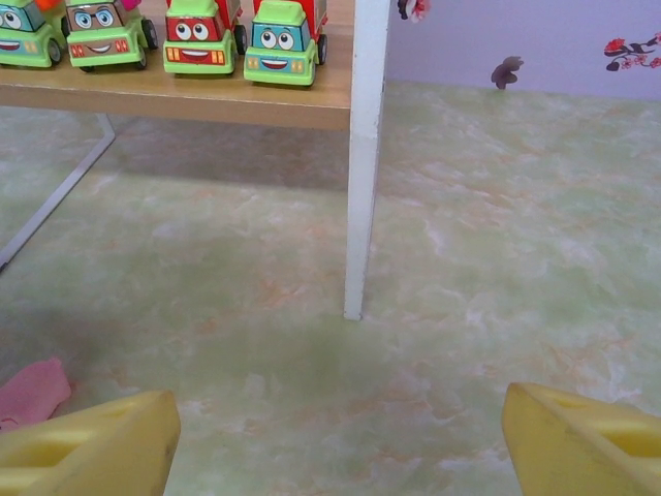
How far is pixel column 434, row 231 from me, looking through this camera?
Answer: 34.4 cm
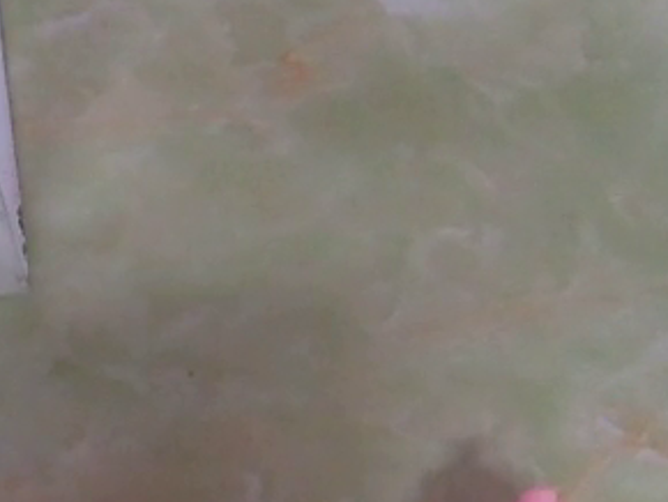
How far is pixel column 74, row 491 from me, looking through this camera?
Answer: 17.7 cm
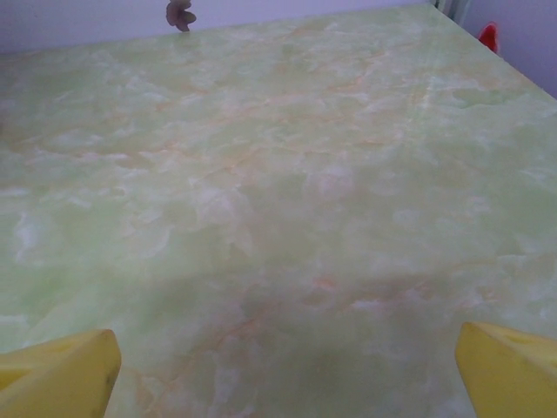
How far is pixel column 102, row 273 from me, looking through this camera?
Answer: 18.6 cm
